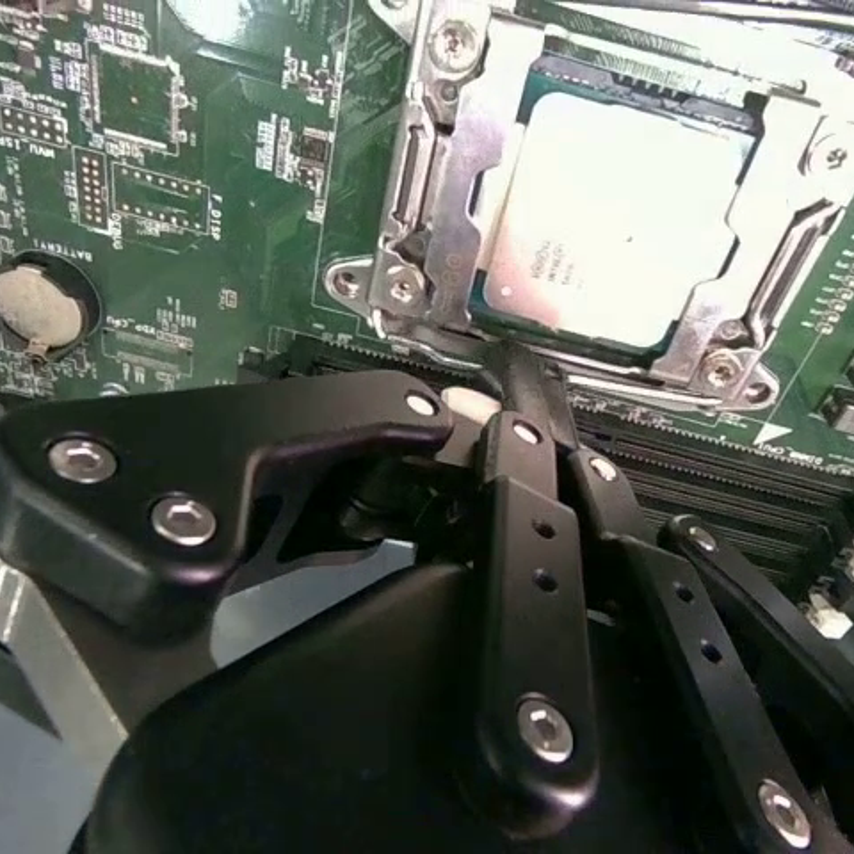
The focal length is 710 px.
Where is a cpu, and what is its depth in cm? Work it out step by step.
Location: (625, 214)
Endpoints: (583, 337), (643, 112)
Span in pixels = sqrt((643 - 583)^2 + (337 - 112)^2) = 233 px
Physical span ≈ 4.4 cm
Depth = focal length * physical span / span in pixels = 710 * 4.4 / 233 = 13.4 cm
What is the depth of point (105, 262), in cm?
15.5
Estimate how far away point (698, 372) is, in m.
0.153
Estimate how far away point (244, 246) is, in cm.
15.0
